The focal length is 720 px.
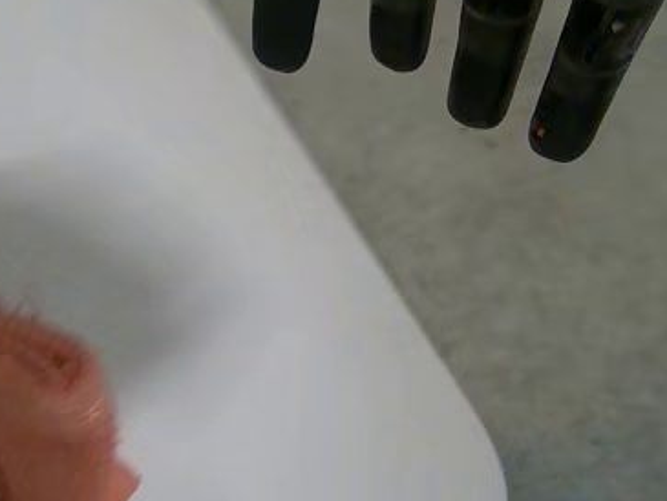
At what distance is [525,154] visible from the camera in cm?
51.0

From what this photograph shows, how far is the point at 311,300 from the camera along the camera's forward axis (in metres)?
0.41

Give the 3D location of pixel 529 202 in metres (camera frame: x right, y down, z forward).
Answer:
(0.134, -0.032, 0.519)

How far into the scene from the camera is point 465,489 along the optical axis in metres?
0.49

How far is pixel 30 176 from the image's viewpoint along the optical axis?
249 mm

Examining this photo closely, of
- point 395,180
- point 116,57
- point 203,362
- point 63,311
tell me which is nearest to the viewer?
point 63,311

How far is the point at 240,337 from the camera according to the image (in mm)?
321

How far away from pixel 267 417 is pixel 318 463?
0.04 meters

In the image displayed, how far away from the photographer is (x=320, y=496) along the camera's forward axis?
324mm

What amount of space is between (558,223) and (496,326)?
0.287ft

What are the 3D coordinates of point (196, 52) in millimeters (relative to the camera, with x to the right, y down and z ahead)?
(-85, -121, 450)

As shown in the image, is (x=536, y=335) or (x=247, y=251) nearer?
(x=247, y=251)

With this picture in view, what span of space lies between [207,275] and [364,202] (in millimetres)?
236

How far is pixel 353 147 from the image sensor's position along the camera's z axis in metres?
0.53

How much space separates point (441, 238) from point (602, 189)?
111 mm

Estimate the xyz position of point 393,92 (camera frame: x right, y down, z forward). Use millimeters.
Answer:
(40, -108, 516)

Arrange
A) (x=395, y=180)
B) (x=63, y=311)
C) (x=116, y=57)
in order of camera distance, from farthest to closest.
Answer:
(x=395, y=180) → (x=116, y=57) → (x=63, y=311)

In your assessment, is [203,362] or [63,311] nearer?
[63,311]

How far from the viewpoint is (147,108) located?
1.158ft

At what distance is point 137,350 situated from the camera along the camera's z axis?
0.26 meters

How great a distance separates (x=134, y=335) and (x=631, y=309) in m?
0.39

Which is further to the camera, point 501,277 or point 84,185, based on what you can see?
point 501,277

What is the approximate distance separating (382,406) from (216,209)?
0.513ft
